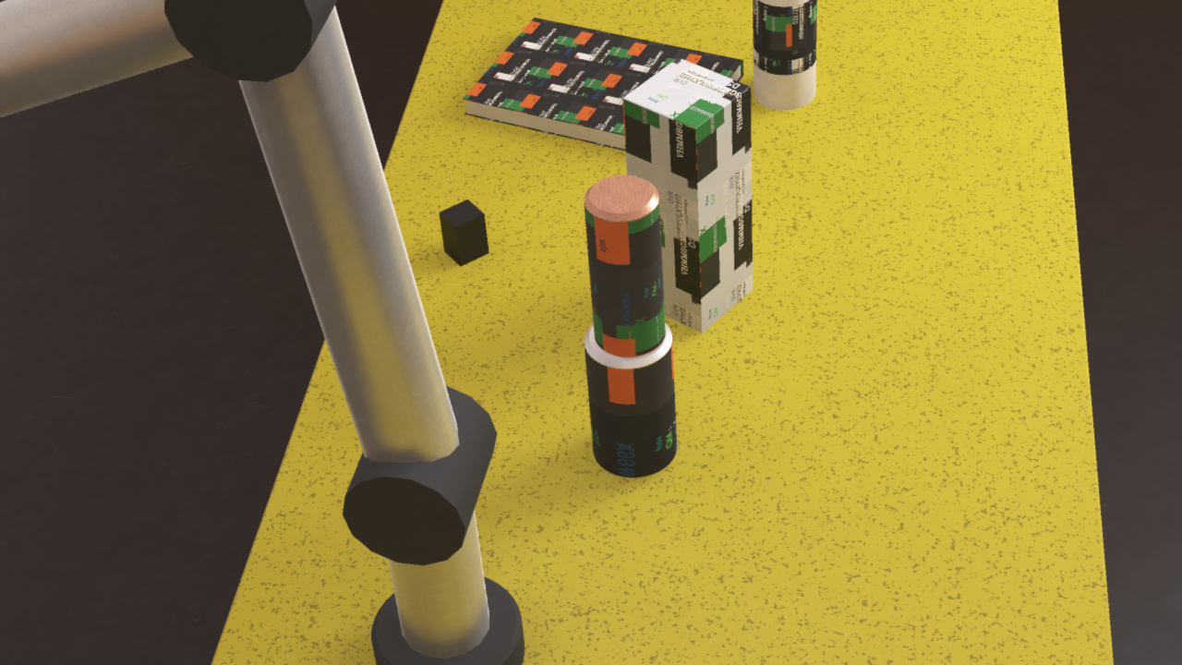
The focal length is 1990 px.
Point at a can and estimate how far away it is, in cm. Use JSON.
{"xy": [625, 265], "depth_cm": 140.5}
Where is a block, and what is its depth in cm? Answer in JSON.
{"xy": [464, 233], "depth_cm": 173.7}
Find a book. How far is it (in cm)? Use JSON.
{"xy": [576, 80], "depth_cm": 193.4}
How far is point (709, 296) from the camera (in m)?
1.653
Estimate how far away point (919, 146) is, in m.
1.851
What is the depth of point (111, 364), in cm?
290.9
